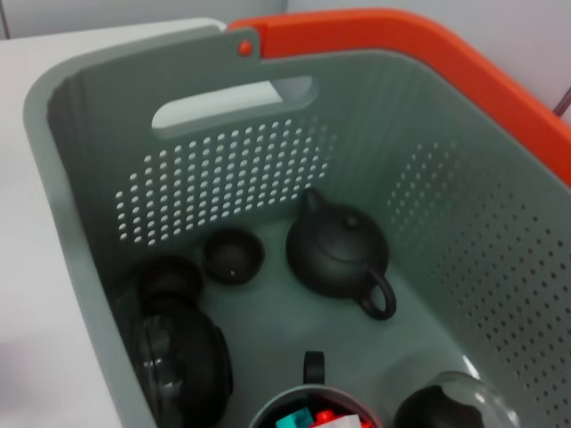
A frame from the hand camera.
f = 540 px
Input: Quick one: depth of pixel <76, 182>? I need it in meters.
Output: 0.298 meters
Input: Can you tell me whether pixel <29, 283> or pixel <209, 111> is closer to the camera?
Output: pixel <29, 283>
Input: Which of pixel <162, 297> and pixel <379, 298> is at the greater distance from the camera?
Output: pixel <379, 298>
